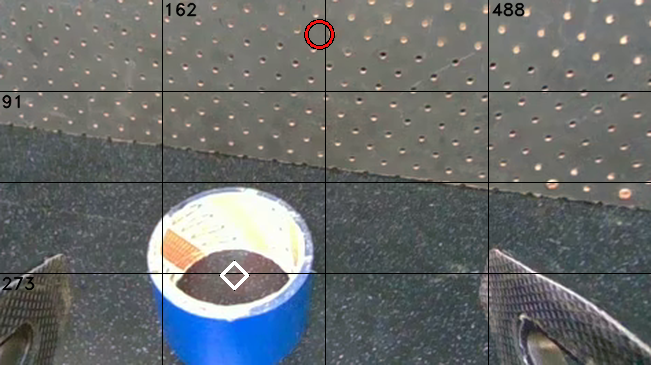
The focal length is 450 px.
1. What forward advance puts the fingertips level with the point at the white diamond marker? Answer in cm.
11
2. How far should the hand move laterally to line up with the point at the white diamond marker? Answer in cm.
left by 4
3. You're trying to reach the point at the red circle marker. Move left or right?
right
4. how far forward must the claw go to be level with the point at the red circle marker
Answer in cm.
25
